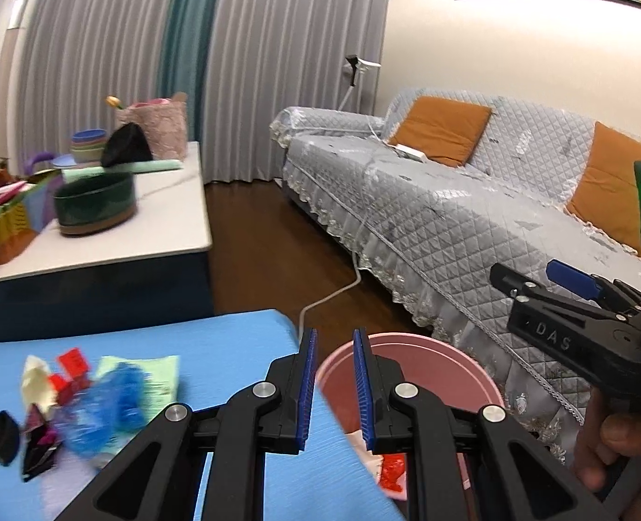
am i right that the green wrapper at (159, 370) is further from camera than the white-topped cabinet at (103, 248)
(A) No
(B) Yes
A
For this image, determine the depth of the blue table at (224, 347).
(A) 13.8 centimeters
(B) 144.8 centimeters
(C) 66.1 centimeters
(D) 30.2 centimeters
D
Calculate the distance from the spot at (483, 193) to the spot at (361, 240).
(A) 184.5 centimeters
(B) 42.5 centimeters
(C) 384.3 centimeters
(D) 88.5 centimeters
B
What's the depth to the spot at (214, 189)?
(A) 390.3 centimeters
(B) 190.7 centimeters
B
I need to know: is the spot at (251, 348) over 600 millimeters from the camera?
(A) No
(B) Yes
A
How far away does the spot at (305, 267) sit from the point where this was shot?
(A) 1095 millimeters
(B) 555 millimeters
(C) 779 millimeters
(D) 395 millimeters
A
